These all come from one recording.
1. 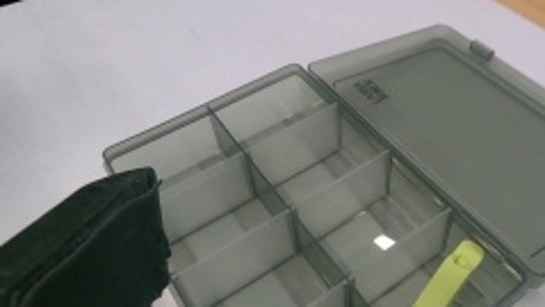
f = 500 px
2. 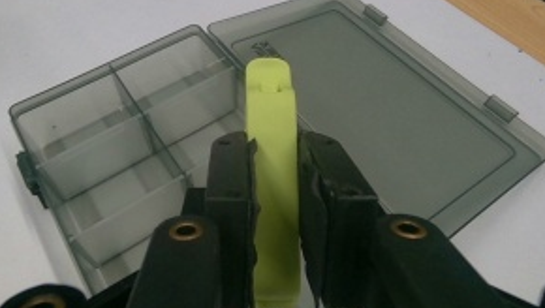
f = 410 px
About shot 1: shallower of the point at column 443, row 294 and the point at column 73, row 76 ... the point at column 443, row 294
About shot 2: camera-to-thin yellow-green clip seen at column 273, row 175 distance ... 9 centimeters
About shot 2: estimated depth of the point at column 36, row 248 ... 22 centimeters
